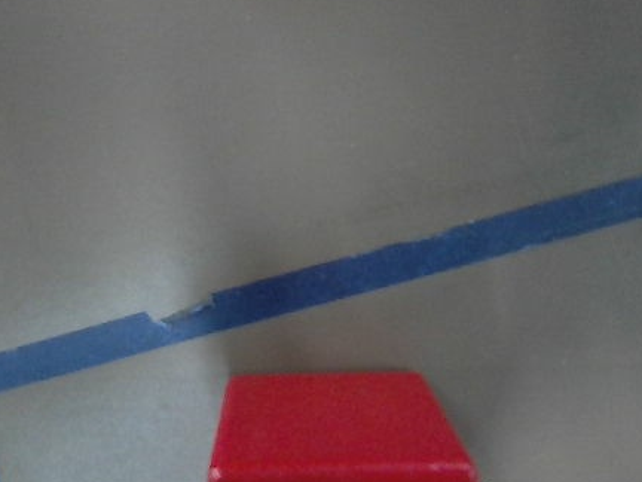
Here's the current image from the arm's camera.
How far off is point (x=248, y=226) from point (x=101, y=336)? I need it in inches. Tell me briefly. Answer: ~1.8in
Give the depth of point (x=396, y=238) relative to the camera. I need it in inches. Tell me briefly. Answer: Maybe 6.6in.
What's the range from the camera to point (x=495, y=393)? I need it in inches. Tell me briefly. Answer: Somewhere near 6.9in.
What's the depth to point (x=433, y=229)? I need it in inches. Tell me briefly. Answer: I'd estimate 6.6in.
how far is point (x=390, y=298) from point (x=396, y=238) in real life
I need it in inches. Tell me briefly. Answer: Approximately 0.6in.
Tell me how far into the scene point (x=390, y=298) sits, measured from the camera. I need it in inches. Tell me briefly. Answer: Looks like 6.7in.
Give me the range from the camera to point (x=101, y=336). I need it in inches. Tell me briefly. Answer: 6.6in from the camera.
